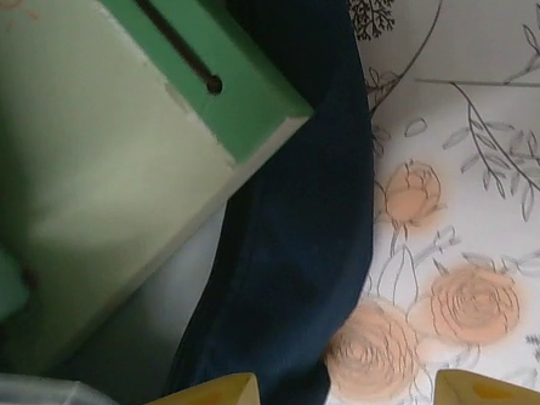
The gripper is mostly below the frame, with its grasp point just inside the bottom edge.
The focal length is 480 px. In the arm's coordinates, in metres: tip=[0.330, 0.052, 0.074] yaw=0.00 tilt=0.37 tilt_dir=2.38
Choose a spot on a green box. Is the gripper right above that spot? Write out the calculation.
Green box: at (131, 104)
Going straight down, the gripper lands at: (396, 290)
Gap right in the image ≈ -0.058 m
Gap up in the image ≈ 0.057 m
Image right, in the arm's axes = (cos(yaw), sin(yaw)) = (cos(0.00), sin(0.00)) = (1.000, 0.000)
Image up, in the arm's axes = (-sin(yaw), cos(yaw)) = (0.000, 1.000)
Move = gap right × image right + gap up × image up = -0.058 × (1.000, 0.000) + 0.057 × (0.000, 1.000) = (-0.058, 0.057) m
Target = tip + move = (0.330, 0.052) + (-0.058, 0.057) = (0.272, 0.109) m
Length of the move = √((-0.058)² + 0.057²) = 0.081 m
Lined up (within 0.02 m)? 0.081 ≥ 0.02, so no
